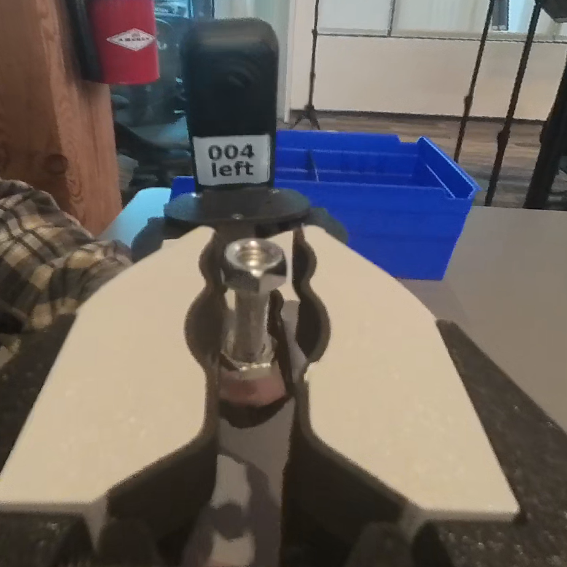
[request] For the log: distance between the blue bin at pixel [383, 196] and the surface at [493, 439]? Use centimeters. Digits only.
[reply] 40
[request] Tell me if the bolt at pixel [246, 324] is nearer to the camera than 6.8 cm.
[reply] no
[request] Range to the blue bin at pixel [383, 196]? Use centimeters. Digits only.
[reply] 46
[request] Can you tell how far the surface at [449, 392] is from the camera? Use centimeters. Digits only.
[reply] 8
